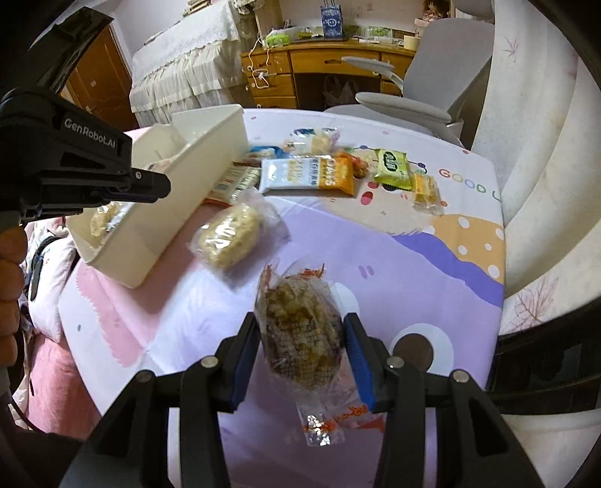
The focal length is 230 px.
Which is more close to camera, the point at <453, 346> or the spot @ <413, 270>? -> the point at <453, 346>
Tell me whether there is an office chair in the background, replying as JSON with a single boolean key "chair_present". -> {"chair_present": true}
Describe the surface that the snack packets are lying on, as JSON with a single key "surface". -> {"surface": "table with a colorful cartoon-patterned cover"}
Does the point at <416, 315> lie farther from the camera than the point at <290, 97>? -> no
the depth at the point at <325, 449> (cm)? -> 14.1 cm
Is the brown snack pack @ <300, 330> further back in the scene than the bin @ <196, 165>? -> no
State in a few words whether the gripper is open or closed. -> Open
